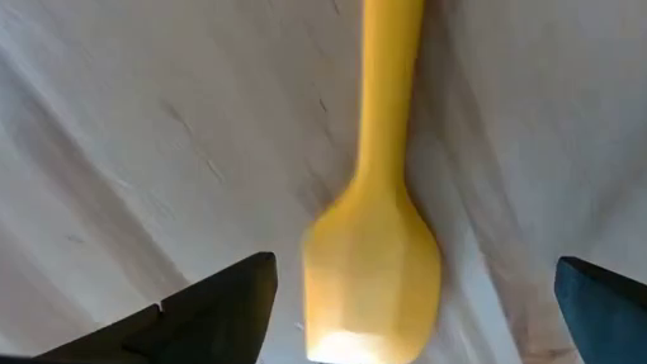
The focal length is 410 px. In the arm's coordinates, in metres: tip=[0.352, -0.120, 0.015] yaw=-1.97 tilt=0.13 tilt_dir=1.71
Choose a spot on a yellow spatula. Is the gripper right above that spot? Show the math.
Yellow spatula: at (374, 282)
Spot straight below the gripper: (416, 277)
Error right in the picture ~ -0.011 m
Error up in the picture ~ -0.002 m
Picture right, in the arm's axes = (cos(yaw), sin(yaw)) = (cos(-1.97), sin(-1.97)) = (-0.389, -0.921)
Picture up, in the arm's axes = (-sin(yaw), cos(yaw)) = (0.921, -0.389)
Move = error right * picture right + error up * picture up = -0.011 * (-0.389, -0.921) + (-0.002) * (0.921, -0.389) = (0.002, 0.011) m
New position = tip + move = (0.352, -0.120) + (0.002, 0.011) = (0.354, -0.109) m
Distance to move = sqrt(0.002**2 + 0.011**2) = 0.011 m
Lined up (within 0.02 m)? 0.011 < 0.02, so yes
